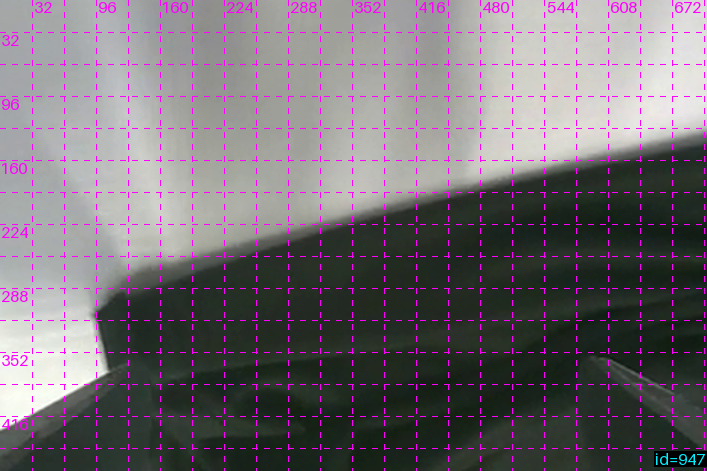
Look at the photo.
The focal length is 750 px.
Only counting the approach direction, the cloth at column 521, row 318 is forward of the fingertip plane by 0.049 metres.
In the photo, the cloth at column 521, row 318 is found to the right of the gripper.
